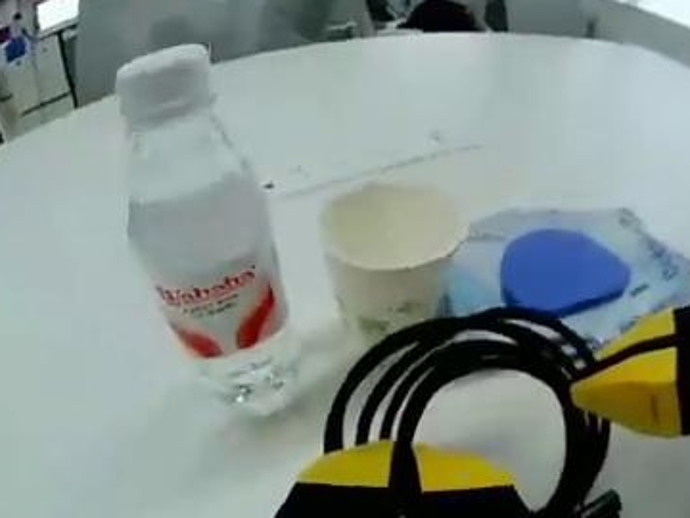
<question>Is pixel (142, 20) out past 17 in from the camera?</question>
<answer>Yes</answer>
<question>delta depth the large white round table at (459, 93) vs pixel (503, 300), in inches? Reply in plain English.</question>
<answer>Subtracting the depth of pixel (503, 300) from that of the large white round table at (459, 93) gives 12.8 in.</answer>
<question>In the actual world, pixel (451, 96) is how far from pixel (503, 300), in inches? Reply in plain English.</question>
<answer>The real-world distance between pixel (451, 96) and pixel (503, 300) is approximately 16.5 in.</answer>
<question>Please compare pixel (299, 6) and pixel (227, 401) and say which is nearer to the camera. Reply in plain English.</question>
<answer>When pixel (299, 6) and pixel (227, 401) are compared by distance to the camera, the closer is pixel (227, 401).</answer>
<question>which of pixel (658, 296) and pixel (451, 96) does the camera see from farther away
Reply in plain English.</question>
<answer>Between pixel (658, 296) and pixel (451, 96), the object deeper in the scene is pixel (451, 96).</answer>
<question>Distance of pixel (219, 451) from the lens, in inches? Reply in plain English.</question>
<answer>The camera is separated from pixel (219, 451) by 8.3 in.</answer>
